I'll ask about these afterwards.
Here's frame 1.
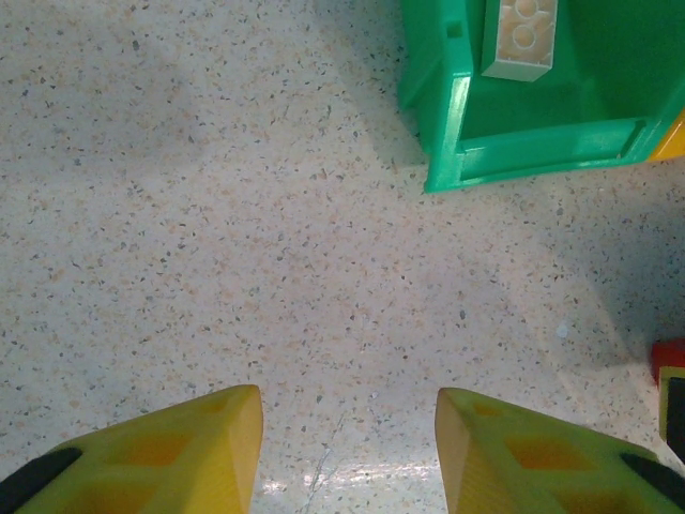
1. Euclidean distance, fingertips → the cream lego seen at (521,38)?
21.6 cm
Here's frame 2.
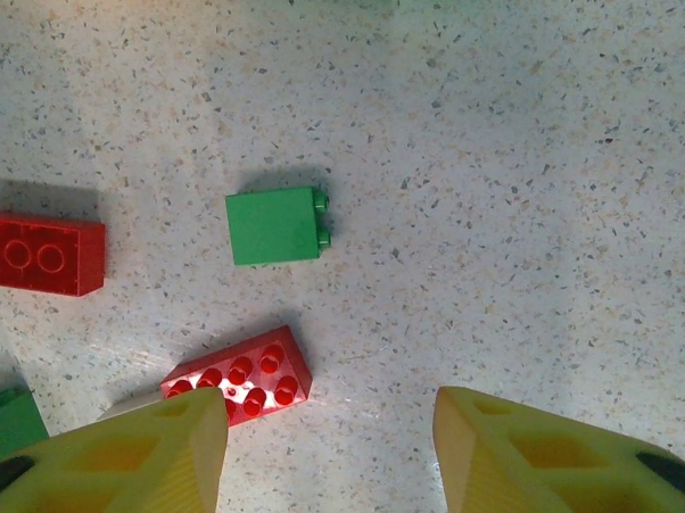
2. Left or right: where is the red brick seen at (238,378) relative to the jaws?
left
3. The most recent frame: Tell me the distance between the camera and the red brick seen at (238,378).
20.0 cm
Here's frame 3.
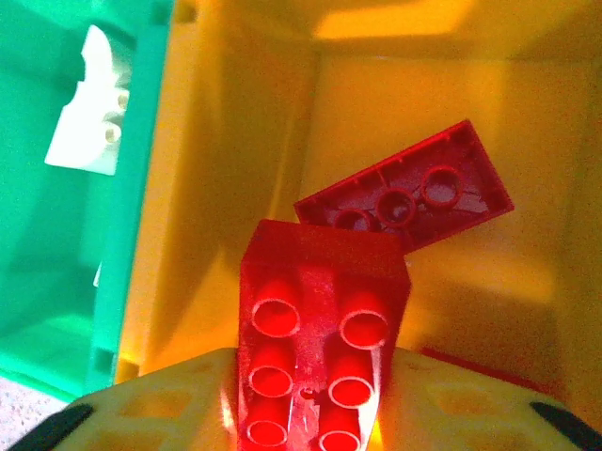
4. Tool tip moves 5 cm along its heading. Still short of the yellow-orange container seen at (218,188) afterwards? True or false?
false
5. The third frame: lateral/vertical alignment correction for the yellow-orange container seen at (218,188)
left by 2.5 cm; up by 3.7 cm
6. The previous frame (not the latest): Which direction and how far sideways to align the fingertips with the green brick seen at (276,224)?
left by 2.2 cm
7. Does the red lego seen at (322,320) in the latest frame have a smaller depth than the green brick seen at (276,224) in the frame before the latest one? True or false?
true
